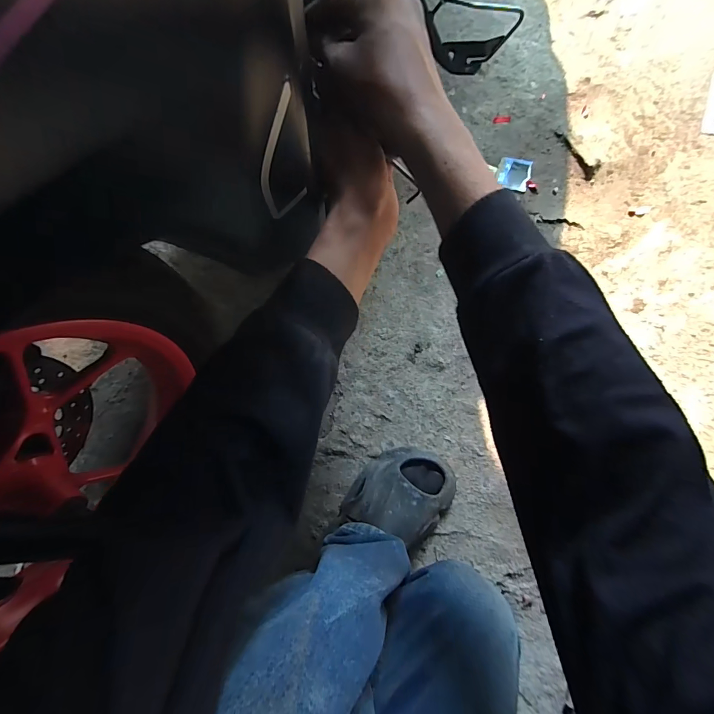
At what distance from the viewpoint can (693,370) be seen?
49.2 centimetres

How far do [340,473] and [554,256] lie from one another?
0.462 m

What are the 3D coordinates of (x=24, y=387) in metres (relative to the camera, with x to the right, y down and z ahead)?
(-0.302, 0.028, 0.330)

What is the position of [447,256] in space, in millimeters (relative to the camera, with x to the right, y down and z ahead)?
(61, -68, 244)

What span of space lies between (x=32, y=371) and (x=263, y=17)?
427mm

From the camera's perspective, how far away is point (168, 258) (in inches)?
25.27

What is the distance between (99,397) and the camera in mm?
632

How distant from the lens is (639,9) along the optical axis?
514 millimetres

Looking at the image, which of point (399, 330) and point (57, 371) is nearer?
point (57, 371)

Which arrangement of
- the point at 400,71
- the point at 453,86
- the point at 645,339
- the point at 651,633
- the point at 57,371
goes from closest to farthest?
the point at 651,633, the point at 400,71, the point at 57,371, the point at 645,339, the point at 453,86

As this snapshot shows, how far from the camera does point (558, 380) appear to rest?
0.190m

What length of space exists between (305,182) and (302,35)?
0.083 meters

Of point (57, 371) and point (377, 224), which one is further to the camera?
point (57, 371)

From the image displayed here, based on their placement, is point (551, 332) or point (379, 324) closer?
point (551, 332)

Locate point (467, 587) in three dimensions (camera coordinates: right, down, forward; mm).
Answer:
(118, 246, 388)

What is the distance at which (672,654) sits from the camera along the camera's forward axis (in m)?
0.146

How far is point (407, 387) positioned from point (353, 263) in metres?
0.324

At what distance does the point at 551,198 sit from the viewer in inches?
21.14

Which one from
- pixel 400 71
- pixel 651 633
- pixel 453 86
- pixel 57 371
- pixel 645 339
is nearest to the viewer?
pixel 651 633

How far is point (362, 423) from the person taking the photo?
0.565 meters

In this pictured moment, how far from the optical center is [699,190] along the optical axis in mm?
500

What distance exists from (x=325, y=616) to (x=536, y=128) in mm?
664

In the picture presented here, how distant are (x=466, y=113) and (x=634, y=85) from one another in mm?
232
